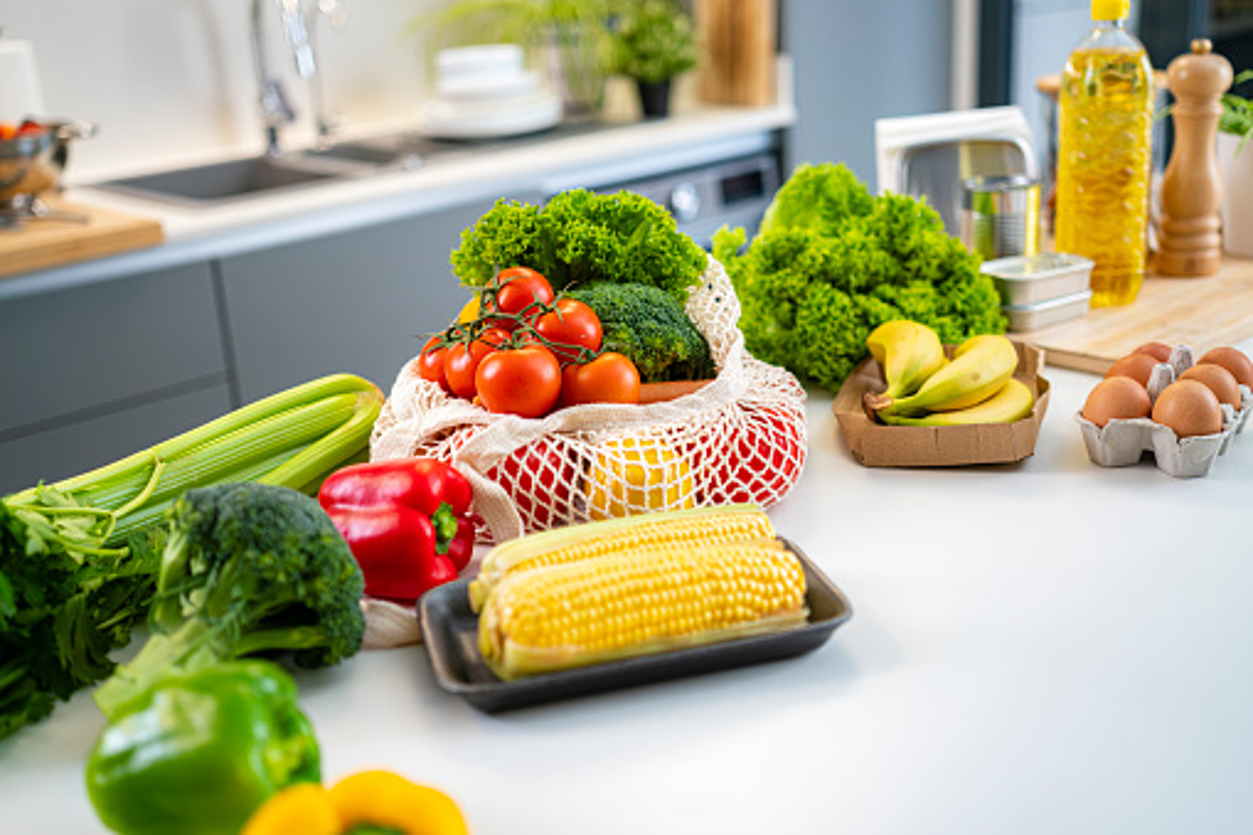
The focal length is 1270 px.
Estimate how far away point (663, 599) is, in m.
0.907
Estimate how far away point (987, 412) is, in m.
1.309
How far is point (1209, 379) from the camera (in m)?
1.255
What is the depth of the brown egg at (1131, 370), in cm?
129.9
